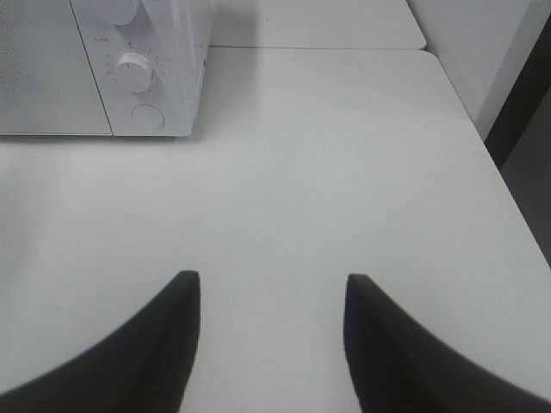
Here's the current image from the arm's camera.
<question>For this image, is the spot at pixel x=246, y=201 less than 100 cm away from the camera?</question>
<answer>Yes</answer>
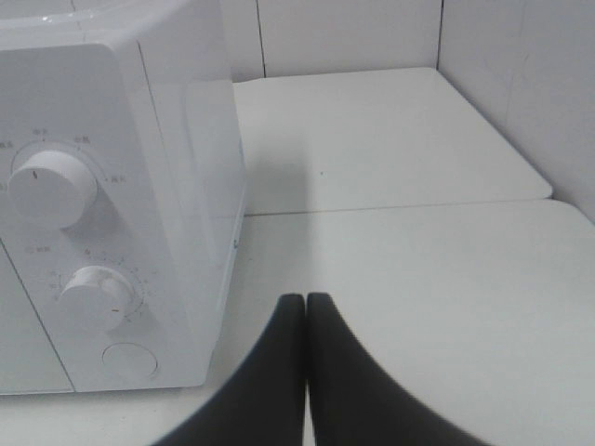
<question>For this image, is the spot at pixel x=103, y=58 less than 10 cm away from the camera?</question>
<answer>No</answer>
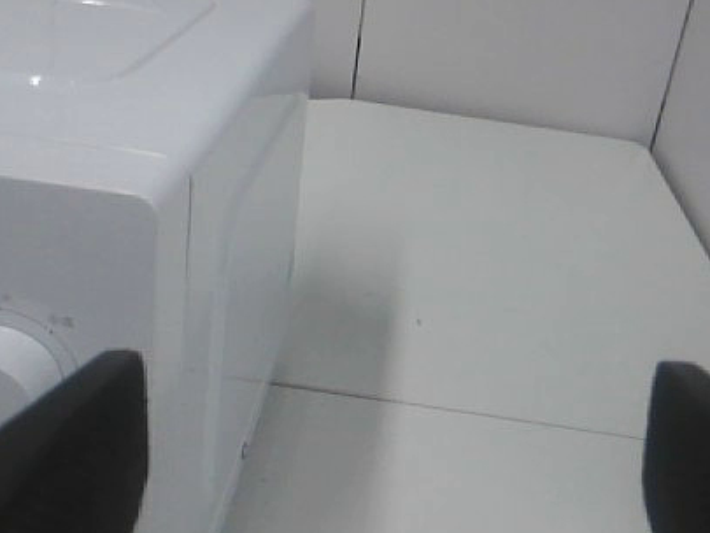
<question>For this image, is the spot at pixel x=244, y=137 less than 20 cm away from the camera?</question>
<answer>No</answer>
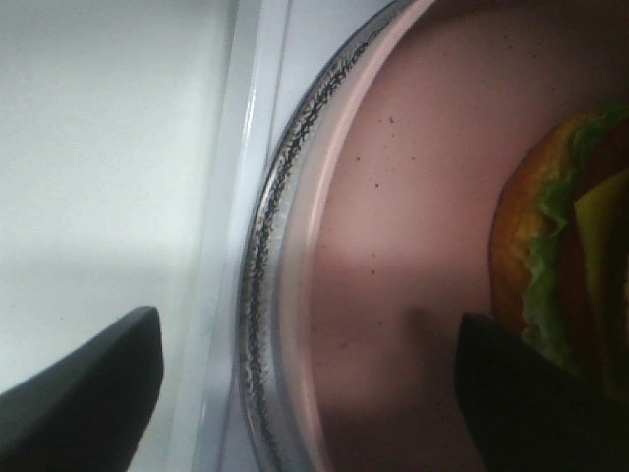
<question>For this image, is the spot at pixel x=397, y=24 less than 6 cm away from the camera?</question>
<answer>No</answer>
